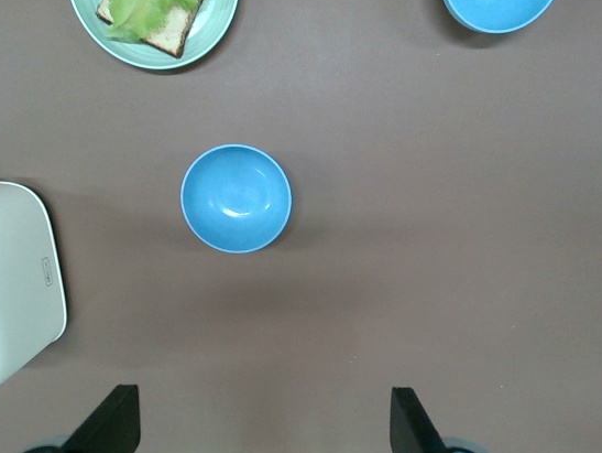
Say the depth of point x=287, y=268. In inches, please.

23.5

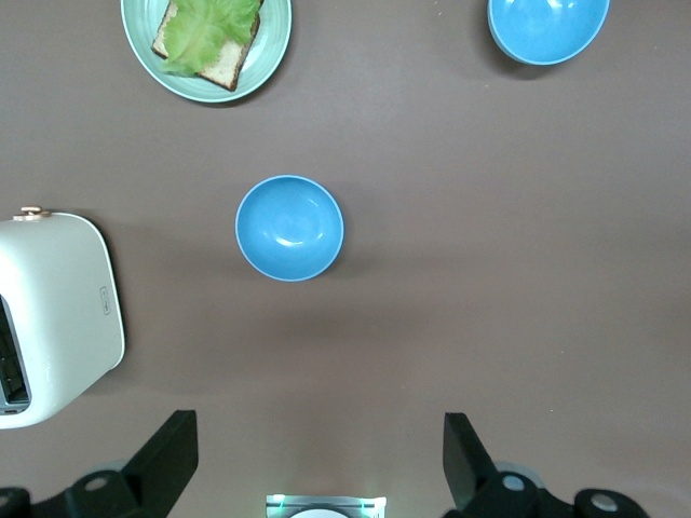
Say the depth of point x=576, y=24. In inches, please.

19.2

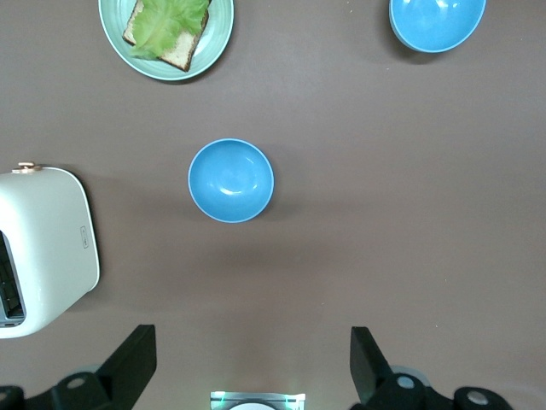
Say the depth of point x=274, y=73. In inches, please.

20.9

